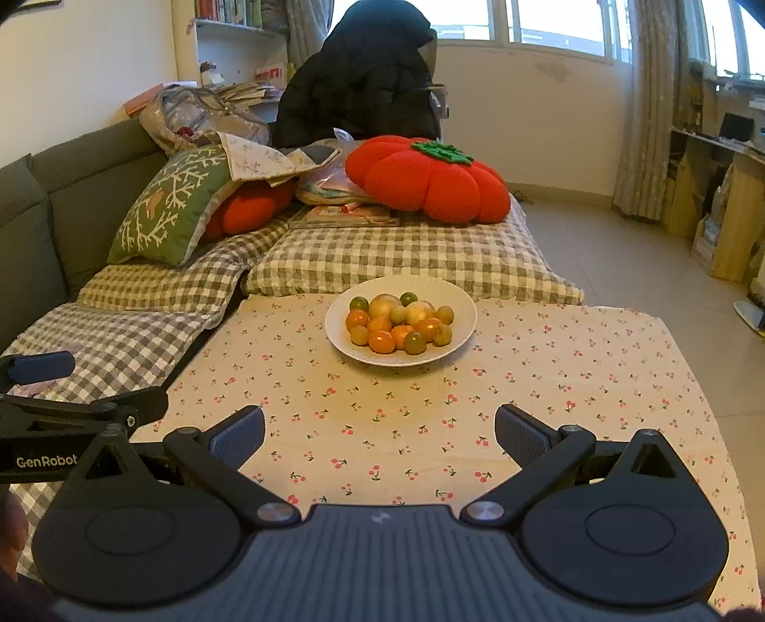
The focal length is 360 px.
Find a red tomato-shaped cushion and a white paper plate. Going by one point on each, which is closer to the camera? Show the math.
Red tomato-shaped cushion: at (405, 173), depth ≈ 64.1 cm
White paper plate: at (439, 292), depth ≈ 54.8 cm
Depths: 54.8 < 64.1
Closer to the camera: white paper plate
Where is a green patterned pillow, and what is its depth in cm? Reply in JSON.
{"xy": [163, 227], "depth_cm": 61.3}
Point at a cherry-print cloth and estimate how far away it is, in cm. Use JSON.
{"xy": [352, 433], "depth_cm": 39.4}
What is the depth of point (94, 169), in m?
0.72
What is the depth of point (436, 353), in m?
0.44
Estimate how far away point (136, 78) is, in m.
0.95
